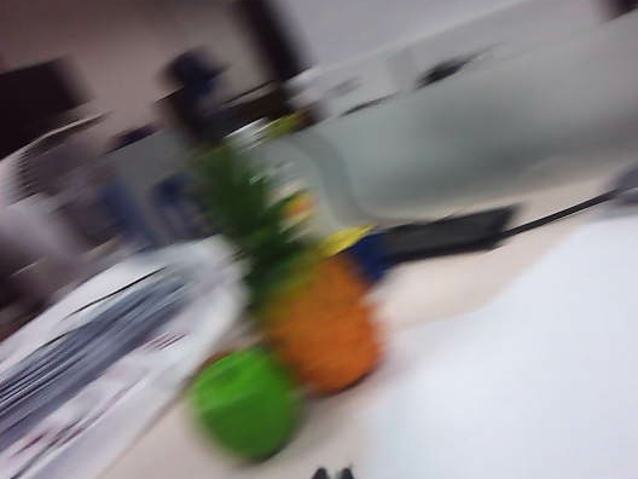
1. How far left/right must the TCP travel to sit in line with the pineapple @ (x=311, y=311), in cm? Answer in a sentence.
To be in line with the pineapple, the fingertips should slide 5 centimetres left.
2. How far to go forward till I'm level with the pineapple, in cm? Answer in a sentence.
The forward distance from the fingertips along the tool axis to the pineapple is 27 centimetres.
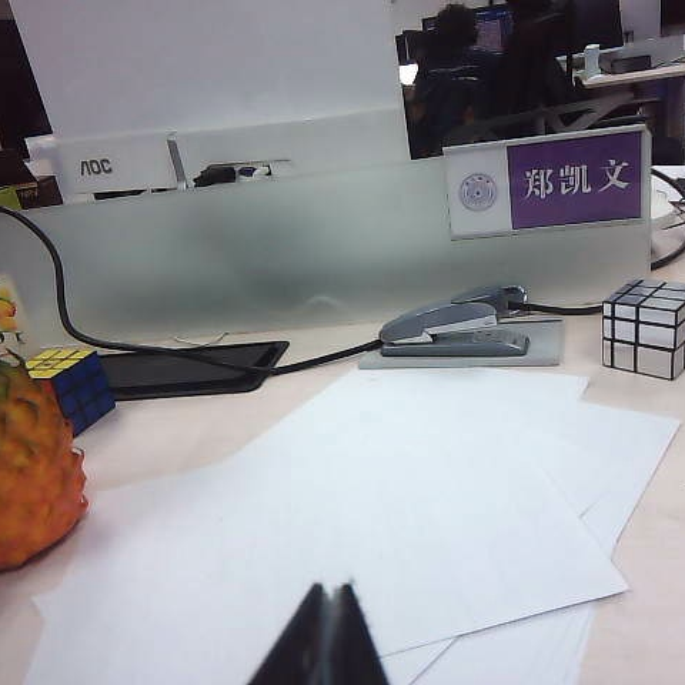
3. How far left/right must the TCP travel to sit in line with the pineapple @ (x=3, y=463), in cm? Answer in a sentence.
To be in line with the pineapple @ (x=3, y=463), the fingertips should slide 22 centimetres left.
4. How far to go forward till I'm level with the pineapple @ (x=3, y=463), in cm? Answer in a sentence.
The forward distance from the fingertips along the tool axis to the pineapple @ (x=3, y=463) is 22 centimetres.
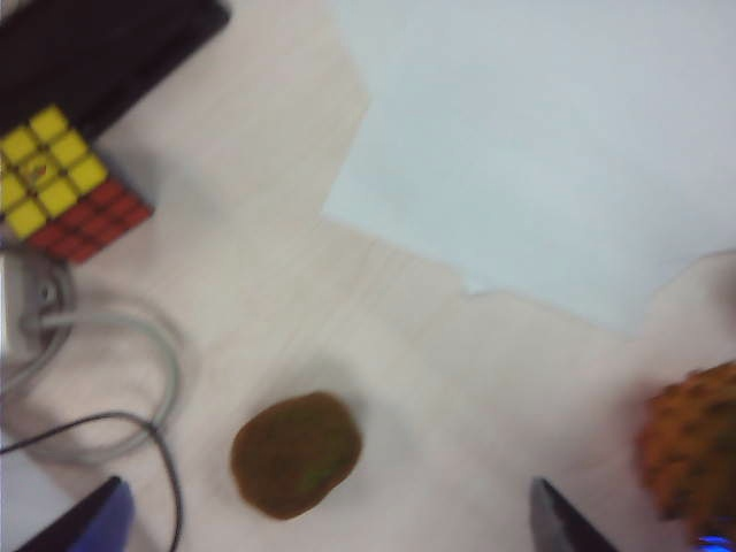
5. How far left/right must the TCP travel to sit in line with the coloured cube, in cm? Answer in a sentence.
To be in line with the coloured cube, the fingertips should slide 16 centimetres left.
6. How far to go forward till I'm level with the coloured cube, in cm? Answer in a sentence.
The forward distance from the fingertips along the tool axis to the coloured cube is 19 centimetres.
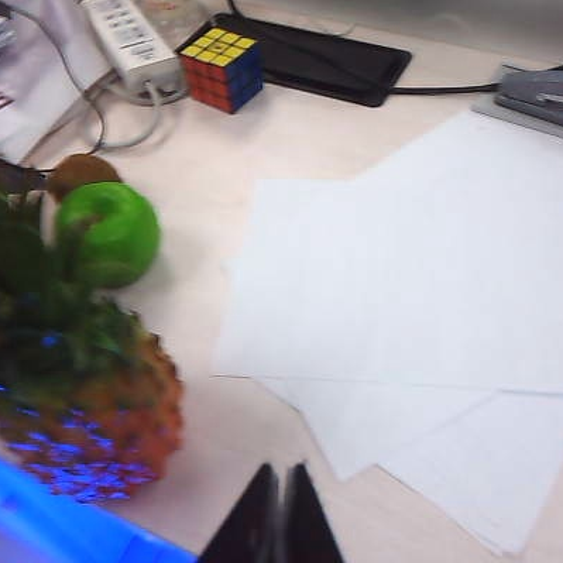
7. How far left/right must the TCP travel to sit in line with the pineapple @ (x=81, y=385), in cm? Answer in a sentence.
To be in line with the pineapple, the fingertips should slide 13 centimetres left.
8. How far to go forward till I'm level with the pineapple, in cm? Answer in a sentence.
The forward distance from the fingertips along the tool axis to the pineapple is 17 centimetres.
